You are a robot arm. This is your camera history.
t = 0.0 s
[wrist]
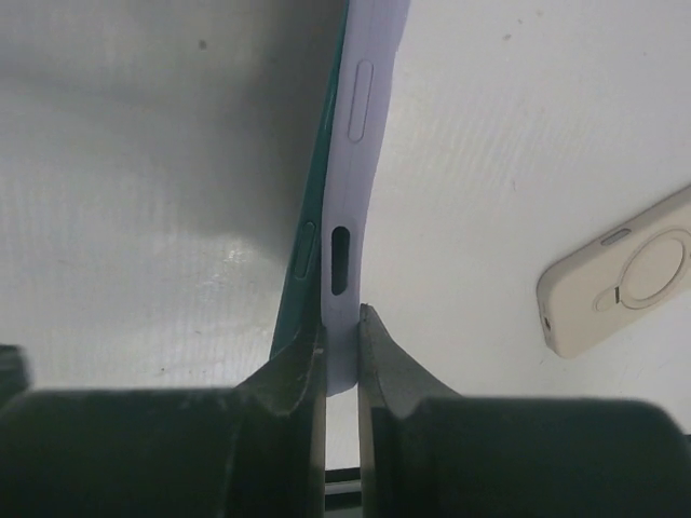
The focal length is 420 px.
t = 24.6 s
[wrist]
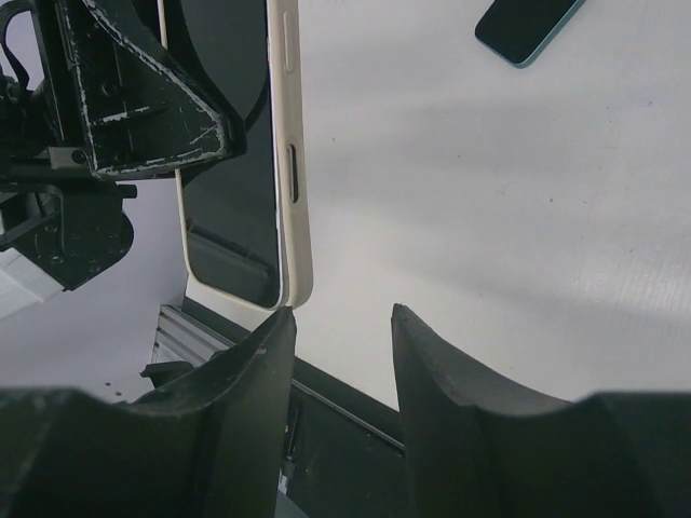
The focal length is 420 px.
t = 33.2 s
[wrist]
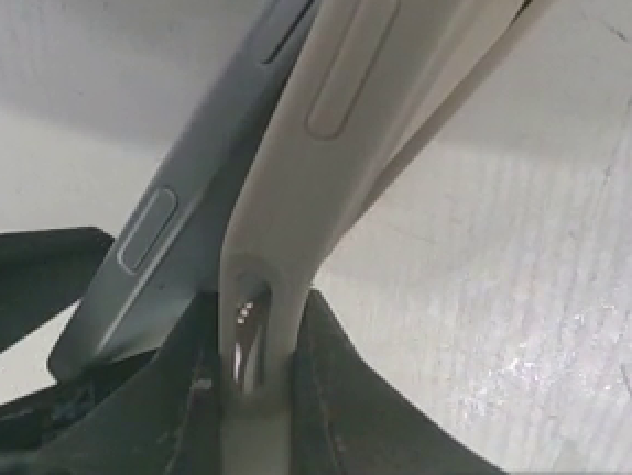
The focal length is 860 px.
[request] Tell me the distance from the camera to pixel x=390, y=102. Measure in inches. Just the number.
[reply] 3.5
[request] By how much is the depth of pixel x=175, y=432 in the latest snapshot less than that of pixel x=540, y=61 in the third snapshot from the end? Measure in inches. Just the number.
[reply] 3.8
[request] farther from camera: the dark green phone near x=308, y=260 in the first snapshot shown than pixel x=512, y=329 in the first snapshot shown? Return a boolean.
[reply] False
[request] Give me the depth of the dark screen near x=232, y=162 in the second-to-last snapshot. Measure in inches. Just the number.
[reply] 6.3
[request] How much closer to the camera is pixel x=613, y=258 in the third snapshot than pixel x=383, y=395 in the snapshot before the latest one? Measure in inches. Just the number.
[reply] 10.3
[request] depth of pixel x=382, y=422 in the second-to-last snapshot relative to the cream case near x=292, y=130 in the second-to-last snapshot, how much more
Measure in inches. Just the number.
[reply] 11.4
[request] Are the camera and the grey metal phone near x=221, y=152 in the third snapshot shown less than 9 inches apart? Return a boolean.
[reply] True
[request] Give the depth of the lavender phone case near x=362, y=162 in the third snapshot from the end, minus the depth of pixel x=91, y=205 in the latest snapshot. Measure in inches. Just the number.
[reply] -4.2
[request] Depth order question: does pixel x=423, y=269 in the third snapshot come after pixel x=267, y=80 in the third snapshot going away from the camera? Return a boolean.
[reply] True
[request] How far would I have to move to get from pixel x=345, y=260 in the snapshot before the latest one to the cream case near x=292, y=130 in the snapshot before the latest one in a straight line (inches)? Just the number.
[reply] 13.5
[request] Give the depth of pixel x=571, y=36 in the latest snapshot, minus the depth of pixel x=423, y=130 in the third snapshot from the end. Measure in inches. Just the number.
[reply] -1.3
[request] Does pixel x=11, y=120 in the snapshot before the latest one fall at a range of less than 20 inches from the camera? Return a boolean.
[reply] True
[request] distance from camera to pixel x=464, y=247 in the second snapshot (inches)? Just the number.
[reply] 15.1
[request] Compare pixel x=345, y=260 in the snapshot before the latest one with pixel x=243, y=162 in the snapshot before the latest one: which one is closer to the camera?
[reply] pixel x=243, y=162 in the snapshot before the latest one
